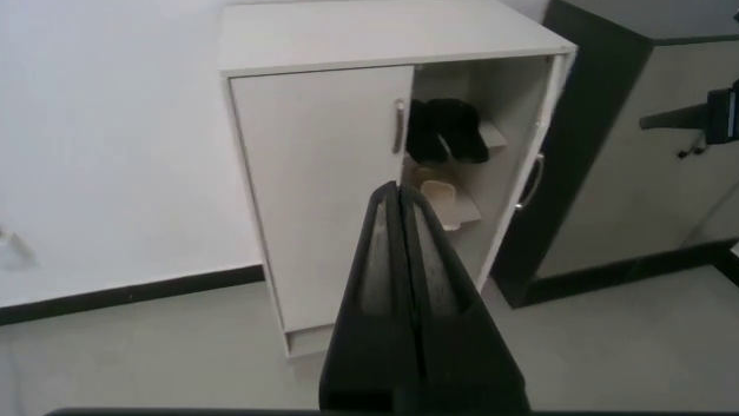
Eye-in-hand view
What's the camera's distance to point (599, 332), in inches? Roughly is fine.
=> The camera is 48 inches from point (599, 332).
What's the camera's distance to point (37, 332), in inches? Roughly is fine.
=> The camera is 43 inches from point (37, 332).
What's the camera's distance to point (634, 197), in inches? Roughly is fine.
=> The camera is 38 inches from point (634, 197).
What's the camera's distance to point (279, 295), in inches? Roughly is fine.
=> The camera is 32 inches from point (279, 295).
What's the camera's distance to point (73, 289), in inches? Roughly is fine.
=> The camera is 42 inches from point (73, 289).
